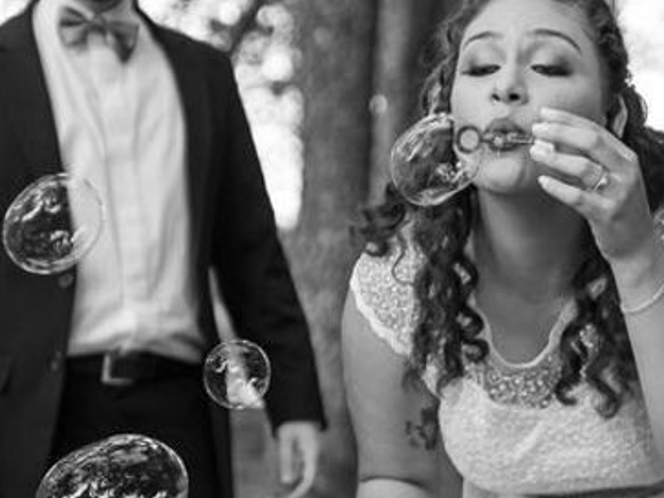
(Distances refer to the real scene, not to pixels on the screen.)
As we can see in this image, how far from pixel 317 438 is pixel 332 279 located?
3.97 meters

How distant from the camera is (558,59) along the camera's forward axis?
2360 millimetres

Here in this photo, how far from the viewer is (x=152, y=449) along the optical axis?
3.15m

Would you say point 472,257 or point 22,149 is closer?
point 472,257

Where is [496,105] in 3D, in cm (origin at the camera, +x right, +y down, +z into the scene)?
(28, -24, 231)

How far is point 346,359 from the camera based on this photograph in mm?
2843

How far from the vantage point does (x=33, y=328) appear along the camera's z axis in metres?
3.26

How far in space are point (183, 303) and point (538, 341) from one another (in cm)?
109

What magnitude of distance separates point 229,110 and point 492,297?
1191 millimetres

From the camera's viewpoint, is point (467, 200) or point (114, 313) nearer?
point (467, 200)

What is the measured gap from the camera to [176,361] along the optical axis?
3413 millimetres

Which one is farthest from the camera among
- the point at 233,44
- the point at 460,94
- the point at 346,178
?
the point at 233,44

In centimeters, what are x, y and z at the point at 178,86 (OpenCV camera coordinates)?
(-39, -42, 355)

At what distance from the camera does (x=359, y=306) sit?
2.81 metres

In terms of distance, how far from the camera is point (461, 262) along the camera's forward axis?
2.73 m

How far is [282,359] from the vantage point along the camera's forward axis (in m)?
3.61

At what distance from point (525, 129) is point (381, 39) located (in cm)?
948

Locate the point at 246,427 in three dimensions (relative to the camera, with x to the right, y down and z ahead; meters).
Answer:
(-0.83, 1.72, 13.52)

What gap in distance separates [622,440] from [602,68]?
68cm

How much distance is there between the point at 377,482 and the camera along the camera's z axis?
2.76 metres

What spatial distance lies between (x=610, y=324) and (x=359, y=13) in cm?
535

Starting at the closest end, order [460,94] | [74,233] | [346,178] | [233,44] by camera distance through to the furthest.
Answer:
[460,94]
[74,233]
[346,178]
[233,44]

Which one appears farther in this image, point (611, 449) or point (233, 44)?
point (233, 44)
